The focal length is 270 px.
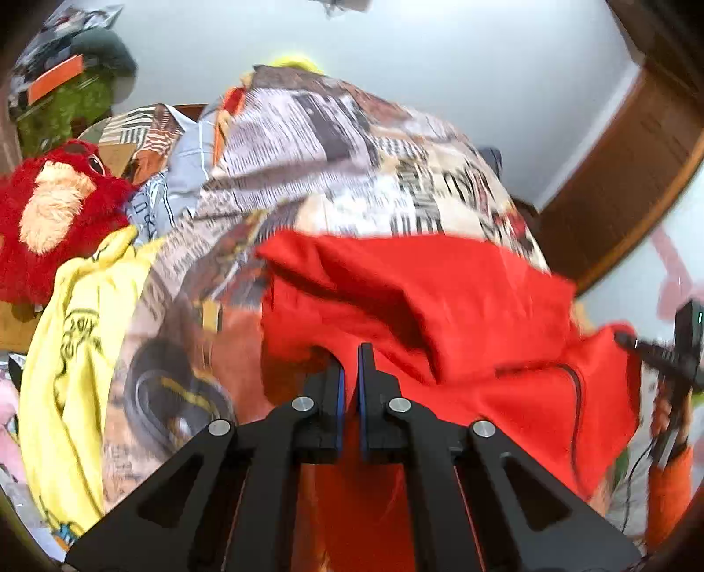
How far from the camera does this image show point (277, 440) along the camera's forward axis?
63 mm

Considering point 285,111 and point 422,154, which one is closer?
point 285,111

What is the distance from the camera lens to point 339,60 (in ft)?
3.079

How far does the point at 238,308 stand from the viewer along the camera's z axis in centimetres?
29.1

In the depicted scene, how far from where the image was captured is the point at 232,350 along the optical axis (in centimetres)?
25.0

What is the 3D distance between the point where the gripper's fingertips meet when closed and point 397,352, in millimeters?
128

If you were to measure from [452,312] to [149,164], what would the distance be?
2.442 feet

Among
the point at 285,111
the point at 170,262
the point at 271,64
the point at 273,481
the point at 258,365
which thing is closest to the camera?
the point at 273,481

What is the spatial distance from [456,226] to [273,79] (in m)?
0.436

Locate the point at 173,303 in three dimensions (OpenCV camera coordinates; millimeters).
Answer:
(-197, 21, 253)

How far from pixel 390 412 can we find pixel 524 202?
2.425 meters

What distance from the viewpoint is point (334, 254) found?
26.9 centimetres

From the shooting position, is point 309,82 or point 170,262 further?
point 309,82

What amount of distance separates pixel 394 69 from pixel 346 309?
1307mm

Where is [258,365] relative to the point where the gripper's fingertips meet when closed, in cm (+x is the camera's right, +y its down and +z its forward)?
(-8.9, 4.2, 11.0)

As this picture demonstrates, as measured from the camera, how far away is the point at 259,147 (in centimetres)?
36.5

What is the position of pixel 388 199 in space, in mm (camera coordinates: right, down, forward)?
(55, -130, 396)

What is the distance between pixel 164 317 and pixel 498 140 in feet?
6.163

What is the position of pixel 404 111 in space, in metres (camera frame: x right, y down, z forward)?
(0.139, -0.460, 0.604)

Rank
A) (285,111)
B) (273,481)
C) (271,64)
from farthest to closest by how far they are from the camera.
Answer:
(271,64) → (285,111) → (273,481)

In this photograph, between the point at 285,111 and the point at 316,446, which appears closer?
the point at 316,446

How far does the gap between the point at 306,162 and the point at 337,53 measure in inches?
38.84

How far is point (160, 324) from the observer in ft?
0.709

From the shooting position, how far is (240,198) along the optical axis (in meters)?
0.385

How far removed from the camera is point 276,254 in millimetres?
280

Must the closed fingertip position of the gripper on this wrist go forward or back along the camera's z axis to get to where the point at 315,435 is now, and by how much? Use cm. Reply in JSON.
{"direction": "back", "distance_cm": 6.0}

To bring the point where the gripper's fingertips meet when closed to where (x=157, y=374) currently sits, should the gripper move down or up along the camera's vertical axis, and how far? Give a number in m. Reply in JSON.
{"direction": "down", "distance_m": 0.044}
